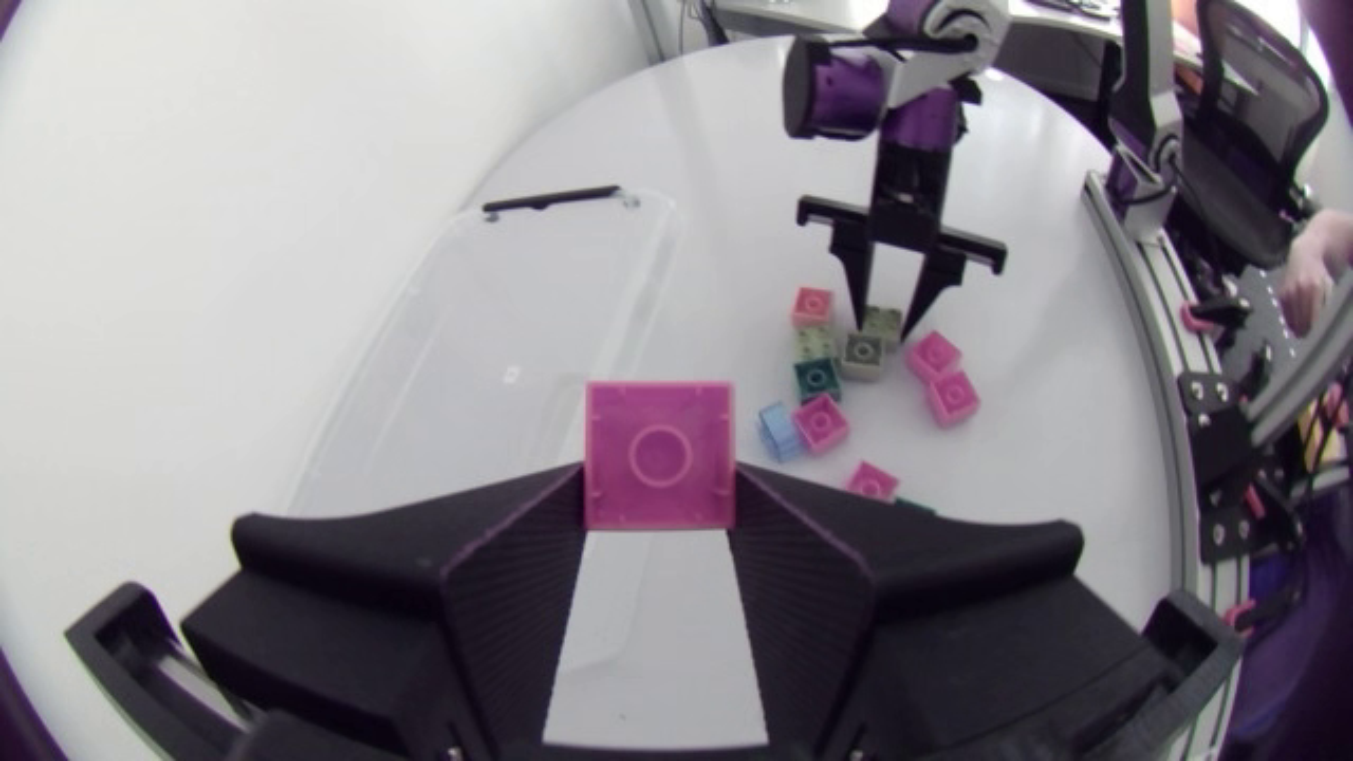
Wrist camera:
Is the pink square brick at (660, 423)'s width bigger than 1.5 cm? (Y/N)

Y.

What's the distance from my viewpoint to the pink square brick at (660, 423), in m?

0.10 m.

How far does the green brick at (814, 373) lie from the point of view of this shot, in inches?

14 in.

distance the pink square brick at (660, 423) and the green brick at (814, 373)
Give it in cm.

27 cm.

